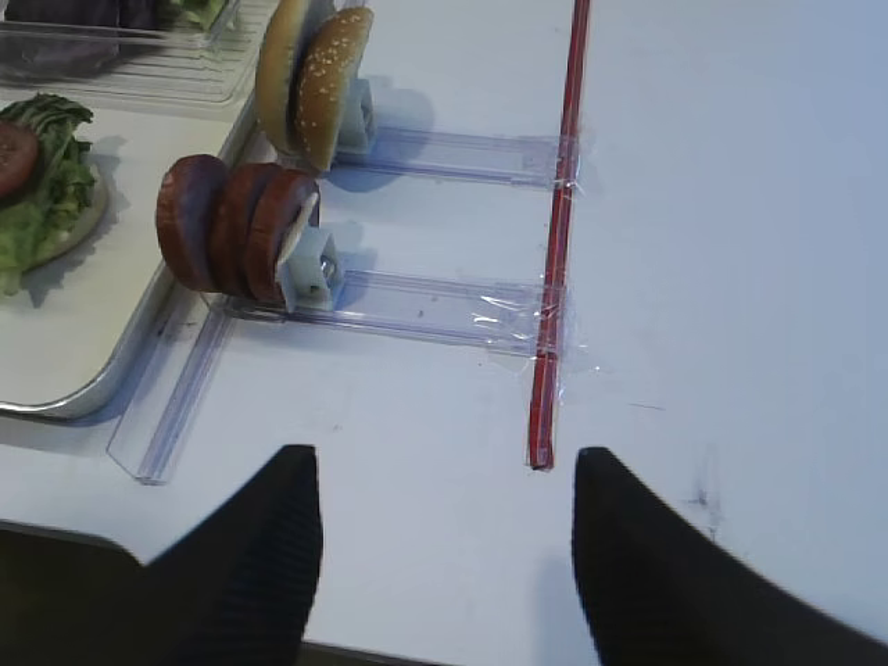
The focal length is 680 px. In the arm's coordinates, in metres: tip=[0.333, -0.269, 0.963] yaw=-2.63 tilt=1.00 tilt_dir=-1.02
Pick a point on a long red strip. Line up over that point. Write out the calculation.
Long red strip: at (541, 451)
Where the gripper would land: (471, 657)
Gap right in the picture ≈ 0.033 m
Gap up in the picture ≈ 0.081 m
Picture right, in the arm's axes = (cos(yaw), sin(yaw)) = (cos(-2.63), sin(-2.63)) = (-0.872, -0.490)
Picture up, in the arm's axes = (-sin(yaw), cos(yaw)) = (0.490, -0.872)
Move = gap right · picture right + gap up · picture up = 0.033 · (-0.872, -0.490) + 0.081 · (0.490, -0.872) = (0.011, -0.087) m
Goal = tip + move = (0.333, -0.269) + (0.011, -0.087) = (0.344, -0.356) m
Distance to move = √(0.011² + (-0.087)²) = 0.088 m
Already lined up (within 0.02 m)? 0.088 ≥ 0.02, so no
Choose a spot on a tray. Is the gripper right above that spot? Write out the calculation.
Tray: at (186, 63)
Where the gripper would land: (471, 657)
Gap right in the picture ≈ -0.185 m
Gap up in the picture ≈ 0.365 m
Picture right, in the arm's axes = (cos(yaw), sin(yaw)) = (cos(-2.63), sin(-2.63)) = (-0.872, -0.490)
Picture up, in the arm's axes = (-sin(yaw), cos(yaw)) = (0.490, -0.872)
Move = gap right · picture right + gap up · picture up = -0.185 · (-0.872, -0.490) + 0.365 · (0.490, -0.872) = (0.340, -0.228) m
Goal = tip + move = (0.333, -0.269) + (0.340, -0.228) = (0.673, -0.497) m
Distance to move = √(0.340² + (-0.228)²) = 0.409 m
Lined up (within 0.02 m)? 0.409 ≥ 0.02, so no
